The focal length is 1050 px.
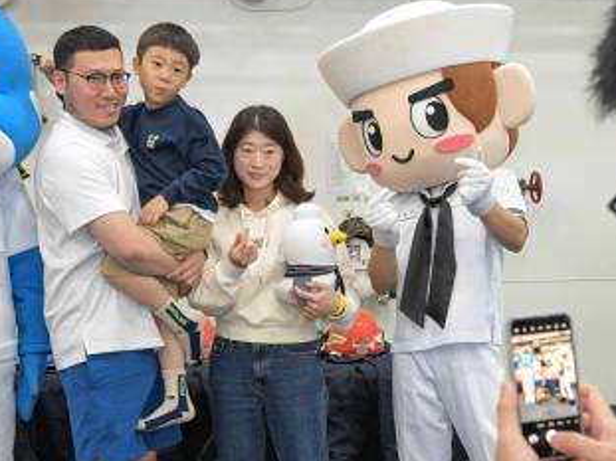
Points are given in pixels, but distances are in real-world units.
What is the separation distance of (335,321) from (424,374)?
1.04 feet

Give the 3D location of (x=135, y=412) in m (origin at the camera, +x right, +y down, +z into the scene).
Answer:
(-0.47, 0.50, 2.88)

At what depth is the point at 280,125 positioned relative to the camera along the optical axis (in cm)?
322

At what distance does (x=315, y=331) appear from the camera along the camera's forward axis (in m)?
3.17

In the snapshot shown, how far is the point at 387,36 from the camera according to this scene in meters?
2.84

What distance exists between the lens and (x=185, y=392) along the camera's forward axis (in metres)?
3.01

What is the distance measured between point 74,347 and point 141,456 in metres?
0.35

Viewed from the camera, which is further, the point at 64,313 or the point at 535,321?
the point at 64,313

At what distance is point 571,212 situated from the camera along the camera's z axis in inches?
204

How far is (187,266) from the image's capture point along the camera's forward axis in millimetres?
2947

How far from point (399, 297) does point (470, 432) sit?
46 centimetres

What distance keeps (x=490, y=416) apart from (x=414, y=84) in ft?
3.22

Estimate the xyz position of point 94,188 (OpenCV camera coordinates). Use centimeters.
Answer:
(-57, -11, 282)

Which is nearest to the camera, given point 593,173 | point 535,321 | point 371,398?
point 535,321

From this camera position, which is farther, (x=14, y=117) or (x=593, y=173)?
(x=593, y=173)

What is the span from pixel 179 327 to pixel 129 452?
0.39 m

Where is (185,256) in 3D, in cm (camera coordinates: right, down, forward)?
(-34, 7, 294)

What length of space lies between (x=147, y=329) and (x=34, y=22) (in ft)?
7.96

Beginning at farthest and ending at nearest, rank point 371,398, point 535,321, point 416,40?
point 371,398 → point 416,40 → point 535,321

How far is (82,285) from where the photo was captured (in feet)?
9.47

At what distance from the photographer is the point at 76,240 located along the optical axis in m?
2.91

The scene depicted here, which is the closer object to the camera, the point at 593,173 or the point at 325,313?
the point at 325,313

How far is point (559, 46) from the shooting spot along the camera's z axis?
17.0ft
